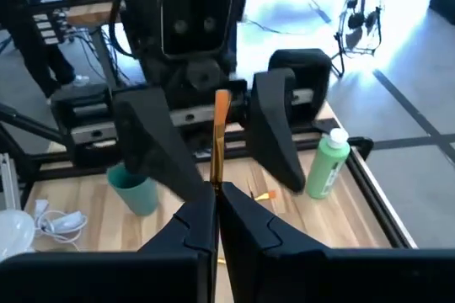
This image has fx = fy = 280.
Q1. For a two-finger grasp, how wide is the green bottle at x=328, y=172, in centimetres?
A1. approximately 4.4 centimetres

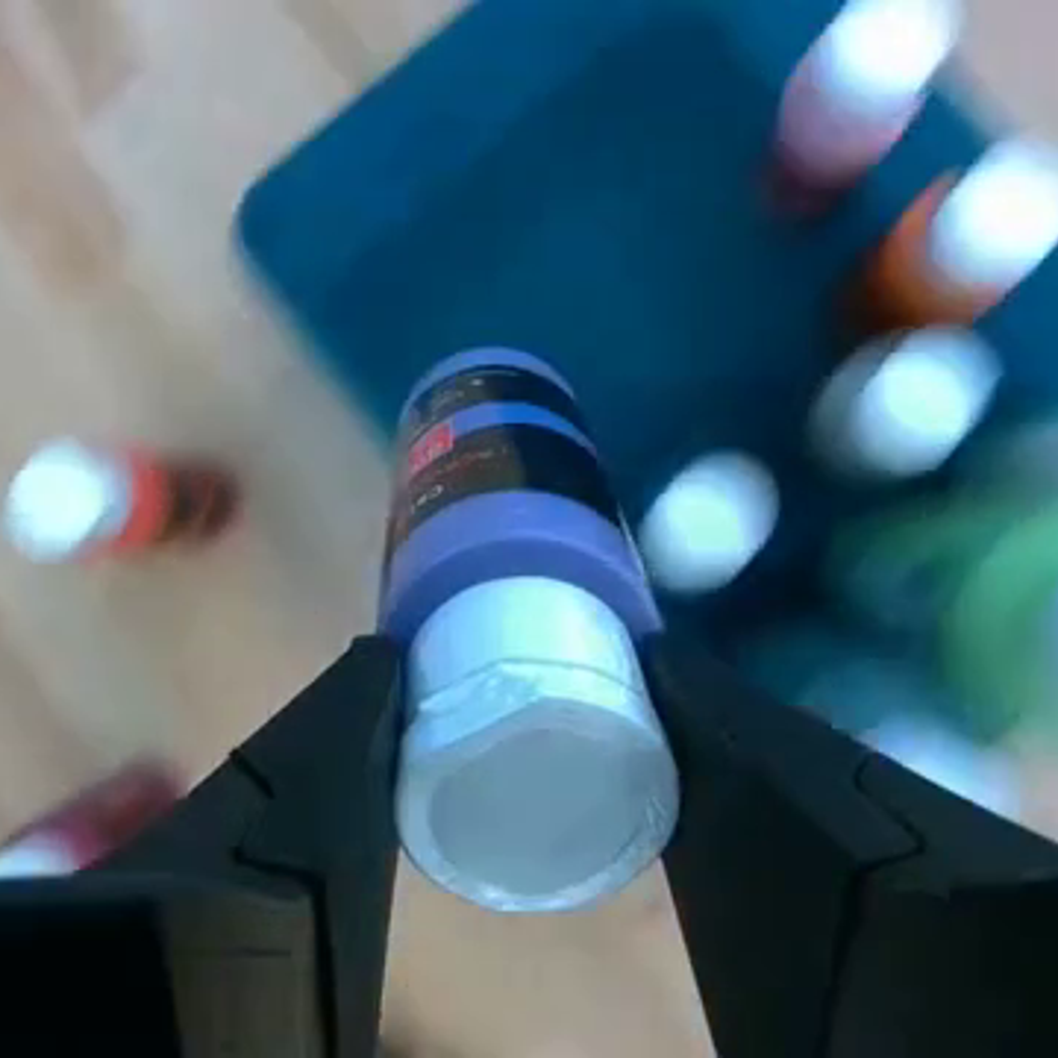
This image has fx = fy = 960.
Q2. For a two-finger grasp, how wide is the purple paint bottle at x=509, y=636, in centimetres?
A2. approximately 2.8 centimetres

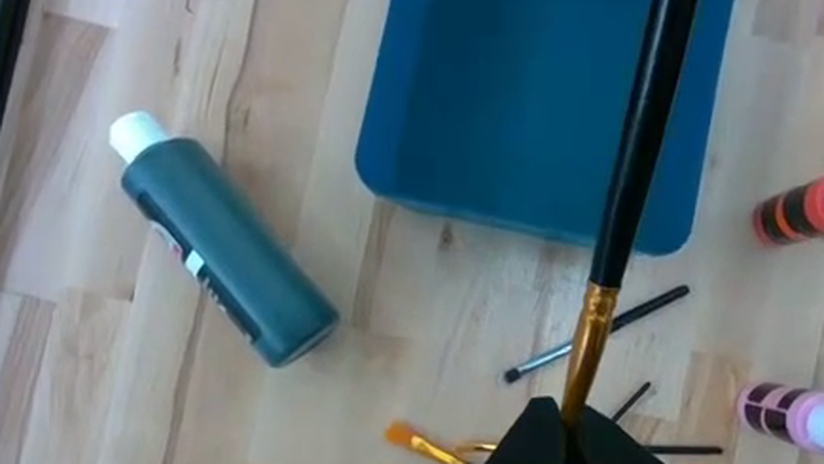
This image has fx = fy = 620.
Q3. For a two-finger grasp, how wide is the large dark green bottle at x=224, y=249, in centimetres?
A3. approximately 4.8 centimetres

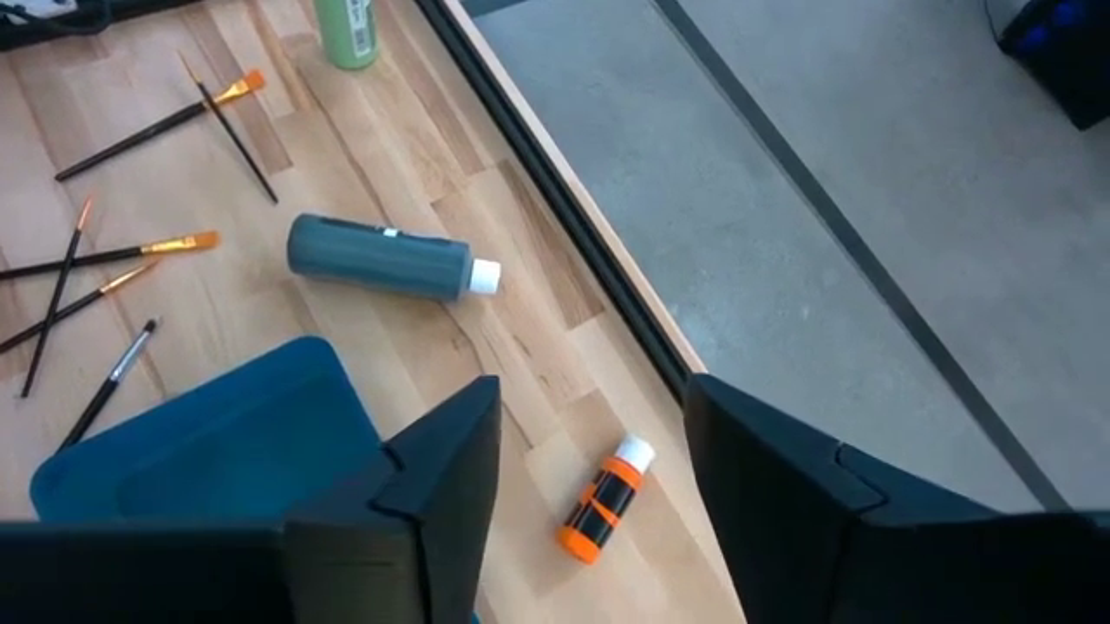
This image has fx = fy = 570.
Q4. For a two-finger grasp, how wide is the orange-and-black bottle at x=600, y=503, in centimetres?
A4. approximately 3.2 centimetres

